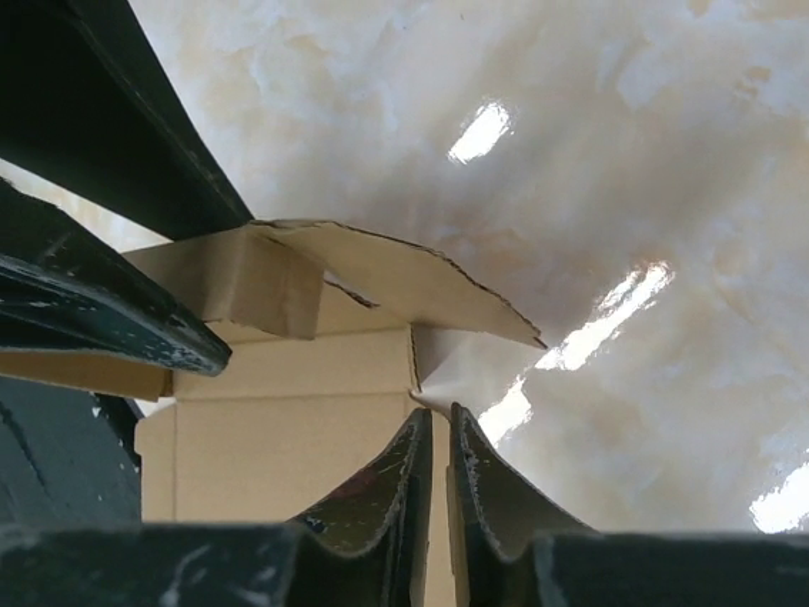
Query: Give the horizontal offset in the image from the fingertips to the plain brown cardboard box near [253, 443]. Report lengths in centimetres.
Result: Best guess: 8.1cm to the left.
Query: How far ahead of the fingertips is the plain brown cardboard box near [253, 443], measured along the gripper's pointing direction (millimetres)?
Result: Roughly 39mm.
